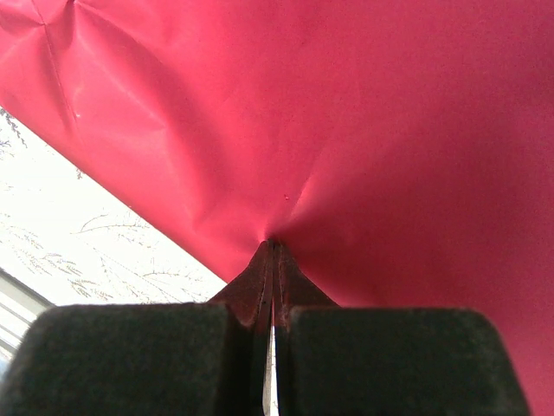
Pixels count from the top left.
At what distance from the camera does pixel column 82, row 58 appear?
About 13.0 cm.

At what distance from the camera does pixel column 341, row 58 appear?
About 11.0 cm.

At what distance from the camera does pixel column 221, row 98 appear?
About 12.5 cm.

At what distance from the camera does pixel column 396, row 41 appear?
About 10.4 cm.

At what distance from the camera does pixel column 112, row 205 appear?
About 16.9 cm.

